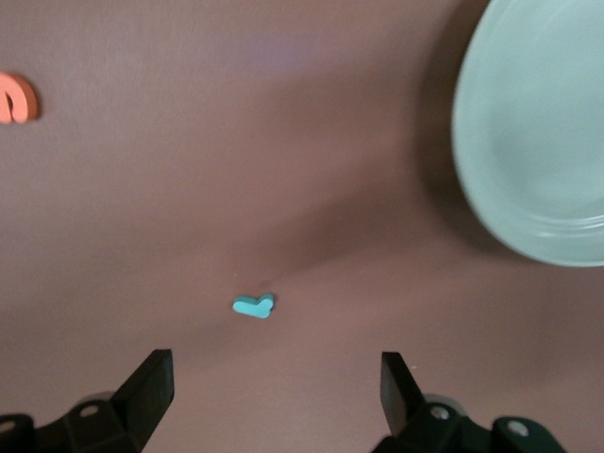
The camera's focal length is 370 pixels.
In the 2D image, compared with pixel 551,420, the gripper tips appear higher.
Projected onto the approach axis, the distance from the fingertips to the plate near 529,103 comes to 5.5 cm.
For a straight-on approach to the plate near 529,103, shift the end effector 13.9 cm to the right and 12.5 cm up.
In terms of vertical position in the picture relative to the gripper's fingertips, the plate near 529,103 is further up.
